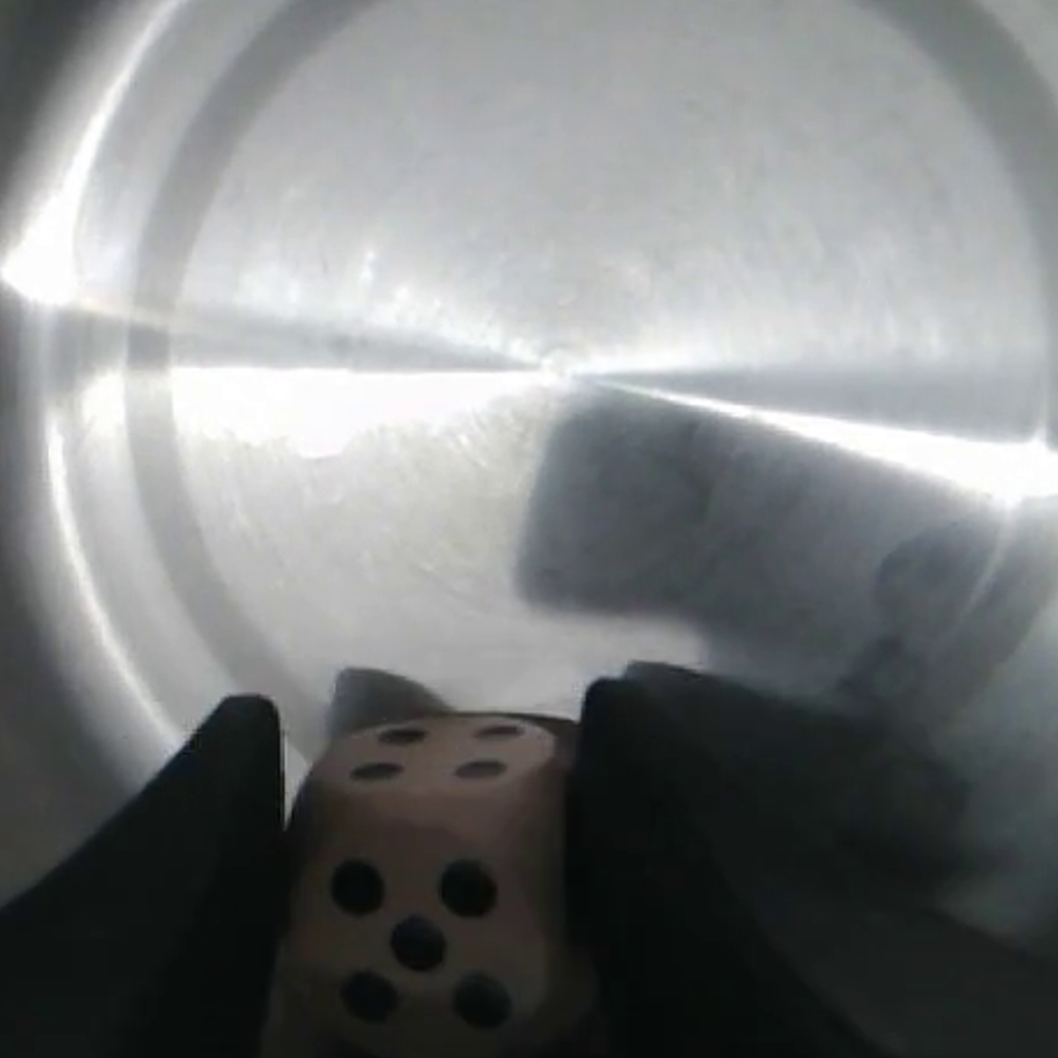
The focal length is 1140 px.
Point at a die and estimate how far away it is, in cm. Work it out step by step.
Pixel: (429, 952)
Edge pixels: (290, 891), (563, 891)
Size in the image = 563 − 290 = 273 px
Real size ≈ 2.5 cm
Distance from the camera = focal length × real size ÷ size in the image = 1140 × 2.5 ÷ 273 = 10.4 cm
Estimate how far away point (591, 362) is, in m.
0.135
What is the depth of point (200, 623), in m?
0.148
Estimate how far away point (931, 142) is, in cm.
12.4
